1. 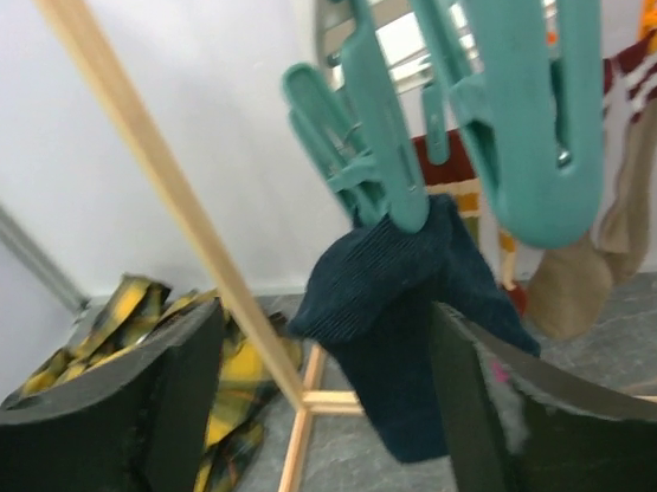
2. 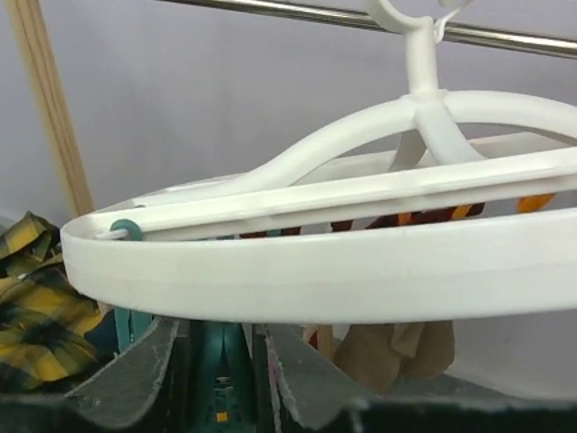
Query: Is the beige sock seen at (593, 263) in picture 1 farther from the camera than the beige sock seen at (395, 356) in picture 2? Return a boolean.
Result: False
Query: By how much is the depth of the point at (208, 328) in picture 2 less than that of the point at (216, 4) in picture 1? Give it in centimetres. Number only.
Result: 35.2
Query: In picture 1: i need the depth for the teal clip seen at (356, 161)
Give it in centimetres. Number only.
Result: 13.8
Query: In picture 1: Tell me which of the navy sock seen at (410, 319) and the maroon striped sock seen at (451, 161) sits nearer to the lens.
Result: navy sock
